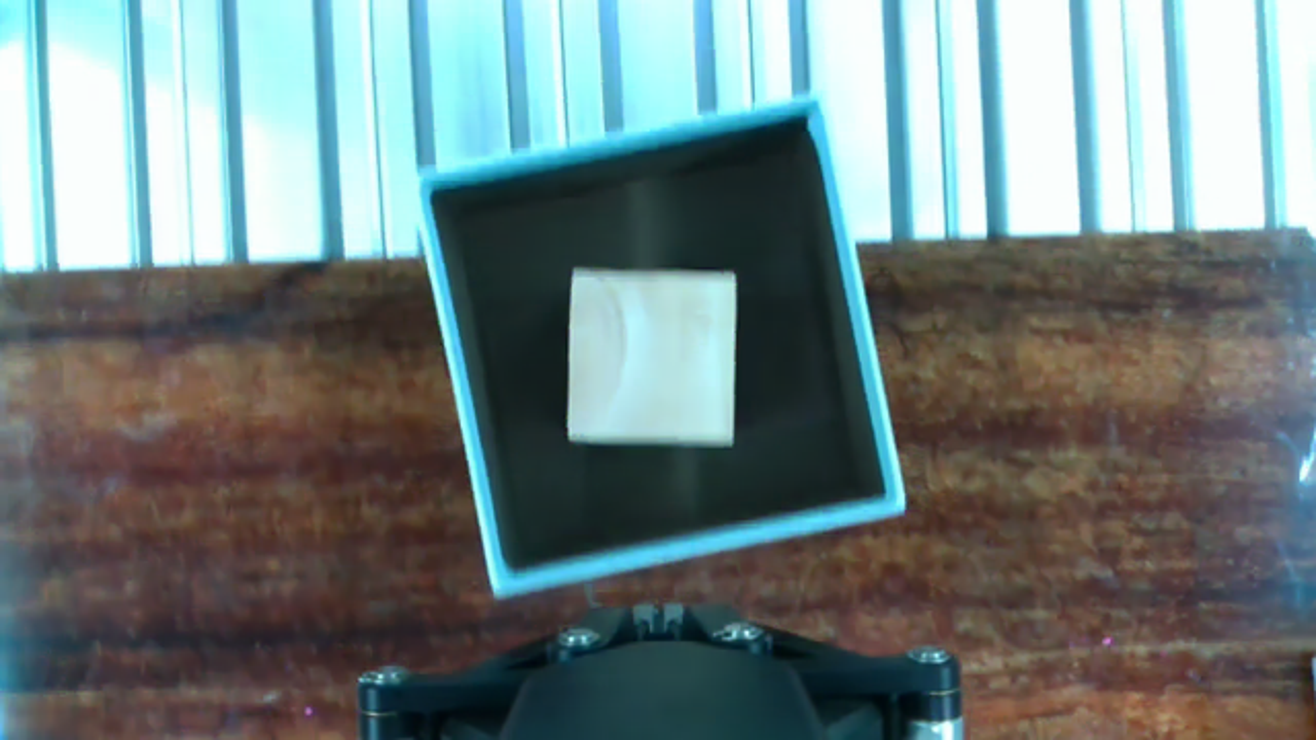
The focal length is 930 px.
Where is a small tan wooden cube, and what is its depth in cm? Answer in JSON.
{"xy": [650, 356], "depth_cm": 33.2}
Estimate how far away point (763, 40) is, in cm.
39.6
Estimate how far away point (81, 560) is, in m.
0.391
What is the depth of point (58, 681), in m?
0.391
